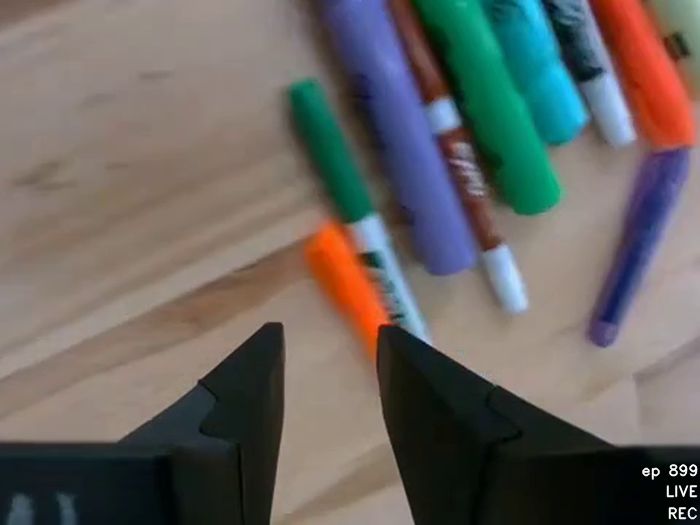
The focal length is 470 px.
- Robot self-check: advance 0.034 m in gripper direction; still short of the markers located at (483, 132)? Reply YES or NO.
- YES
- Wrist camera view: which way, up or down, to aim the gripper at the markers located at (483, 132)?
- up
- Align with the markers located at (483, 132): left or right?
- right
